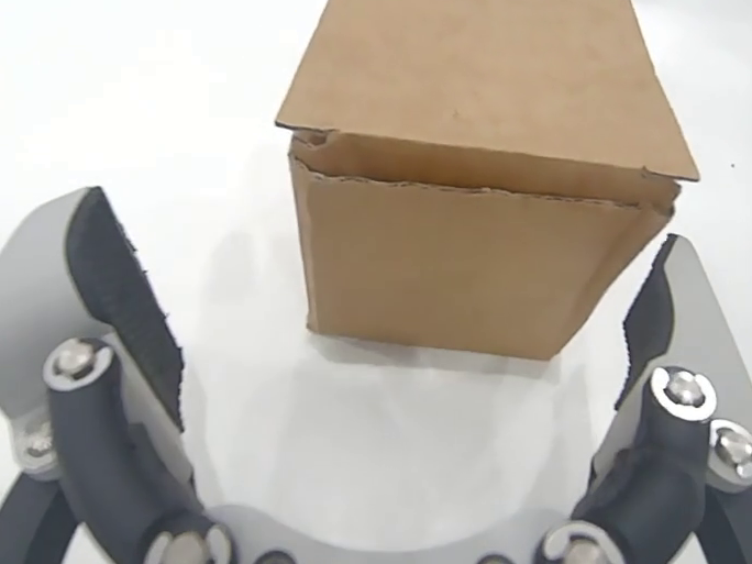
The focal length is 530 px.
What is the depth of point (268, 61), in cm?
24.9
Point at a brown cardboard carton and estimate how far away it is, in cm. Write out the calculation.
Pixel: (487, 146)
Edges: (292, 136), (677, 185)
Size in pixels = sqrt((677 - 292)^2 + (185 - 136)^2) = 388 px
Physical size: about 7.7 cm
Depth = focal length * physical size / size in pixels = 530 * 7.7 / 388 = 10.5 cm
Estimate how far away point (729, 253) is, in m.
0.20
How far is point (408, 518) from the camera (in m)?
0.14
